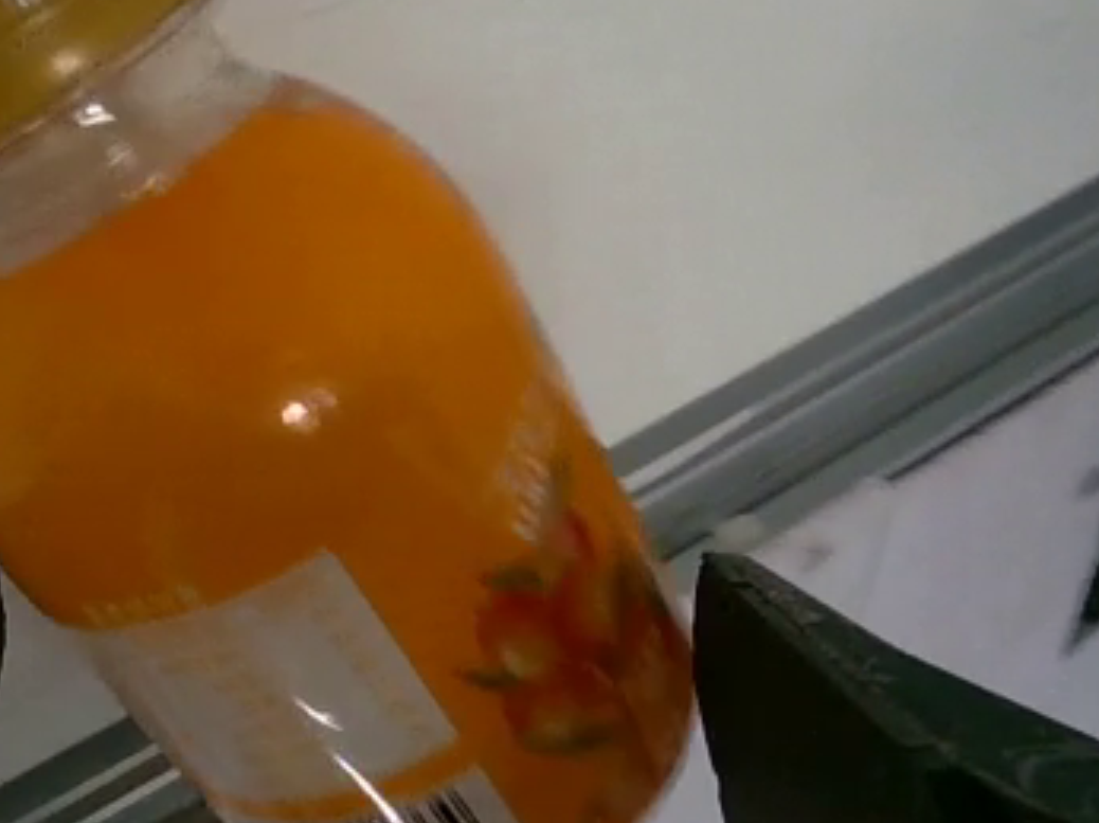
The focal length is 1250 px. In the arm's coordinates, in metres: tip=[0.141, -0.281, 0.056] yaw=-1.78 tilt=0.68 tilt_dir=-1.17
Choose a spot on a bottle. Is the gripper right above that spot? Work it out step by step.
Bottle: pixel (265, 433)
Spot straight below the gripper: (341, 578)
Offset right in the picture ≈ -0.019 m
Offset up in the picture ≈ 0.035 m
Picture right, in the arm's axes = (cos(yaw), sin(yaw)) = (cos(-1.78), sin(-1.78)) = (-0.208, -0.978)
Picture up, in the arm's axes = (-sin(yaw), cos(yaw)) = (0.978, -0.208)
Move = offset right × picture right + offset up × picture up = -0.019 × (-0.208, -0.978) + 0.035 × (0.978, -0.208) = (0.038, 0.011) m
New position = tip + move = (0.141, -0.281) + (0.038, 0.011) = (0.179, -0.270) m
Distance to move = √(0.038² + 0.011²) = 0.040 m
Lined up (within 0.02 m)? 0.040 ≥ 0.02, so no
